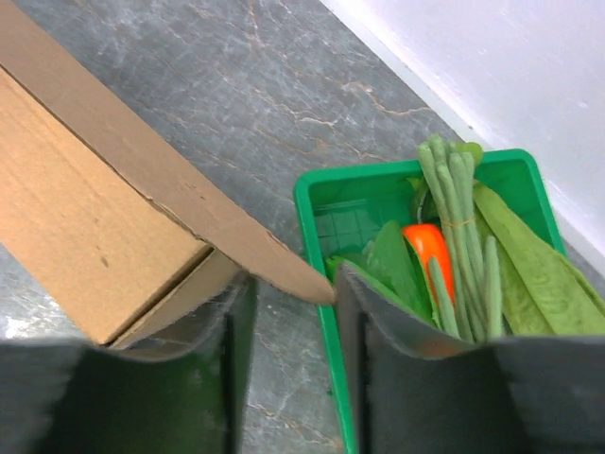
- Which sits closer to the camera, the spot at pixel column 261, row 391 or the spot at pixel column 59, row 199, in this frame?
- The spot at pixel column 59, row 199.
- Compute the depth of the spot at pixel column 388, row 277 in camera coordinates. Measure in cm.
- Around 28.5 cm.
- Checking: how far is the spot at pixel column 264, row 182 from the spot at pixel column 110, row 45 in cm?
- Around 20.8 cm.
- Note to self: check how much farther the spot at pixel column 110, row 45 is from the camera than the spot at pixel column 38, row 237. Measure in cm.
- Around 22.2 cm.
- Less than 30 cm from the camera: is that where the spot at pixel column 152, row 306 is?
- Yes.
